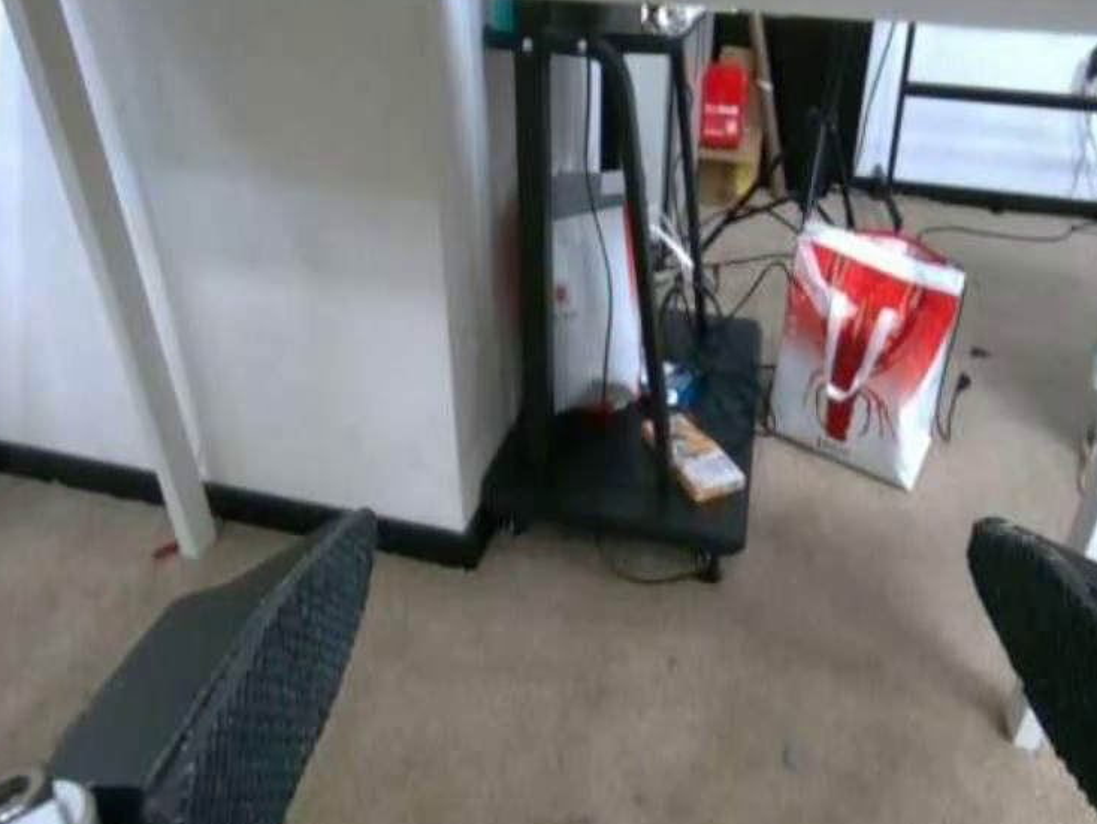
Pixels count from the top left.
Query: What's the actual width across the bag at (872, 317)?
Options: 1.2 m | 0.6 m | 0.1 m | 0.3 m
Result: 0.3 m
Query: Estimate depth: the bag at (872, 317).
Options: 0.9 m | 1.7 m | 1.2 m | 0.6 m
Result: 1.2 m
